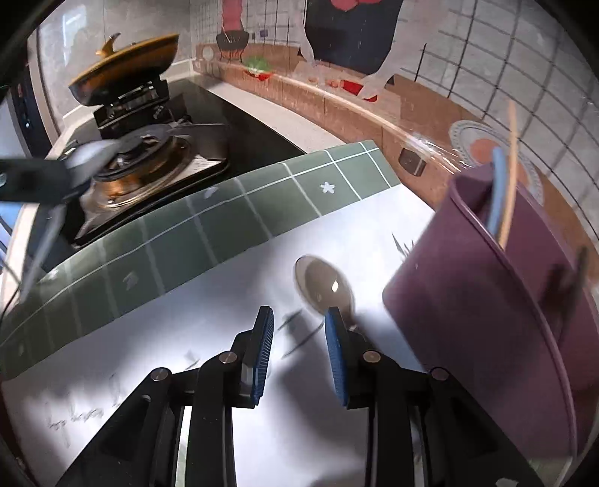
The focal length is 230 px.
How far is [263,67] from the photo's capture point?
357mm

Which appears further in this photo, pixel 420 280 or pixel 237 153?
pixel 237 153

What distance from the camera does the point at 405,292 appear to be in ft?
0.432

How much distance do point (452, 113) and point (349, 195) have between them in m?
0.142

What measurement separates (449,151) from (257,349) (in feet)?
0.798

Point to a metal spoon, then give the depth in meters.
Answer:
(322,285), 0.164 meters

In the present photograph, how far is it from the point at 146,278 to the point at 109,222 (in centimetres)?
8.5

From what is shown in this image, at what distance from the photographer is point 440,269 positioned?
0.099 meters

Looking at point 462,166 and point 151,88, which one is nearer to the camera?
point 462,166

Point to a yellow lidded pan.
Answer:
[127, 67]

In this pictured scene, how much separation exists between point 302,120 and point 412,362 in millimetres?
345

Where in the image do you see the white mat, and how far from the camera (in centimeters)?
[225, 300], 15.2 centimeters

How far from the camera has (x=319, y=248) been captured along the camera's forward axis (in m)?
0.182

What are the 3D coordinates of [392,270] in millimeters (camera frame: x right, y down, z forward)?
(76, 21, 177)

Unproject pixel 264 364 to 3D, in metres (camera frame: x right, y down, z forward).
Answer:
(-0.015, 0.050, 0.085)

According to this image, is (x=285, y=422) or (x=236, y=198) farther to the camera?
(x=236, y=198)

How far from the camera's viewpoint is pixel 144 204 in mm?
189

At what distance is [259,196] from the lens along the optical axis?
7.79 inches

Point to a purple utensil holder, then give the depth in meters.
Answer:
(488,318), 0.074 meters

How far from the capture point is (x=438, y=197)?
0.213 metres

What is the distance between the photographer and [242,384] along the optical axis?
0.068 meters
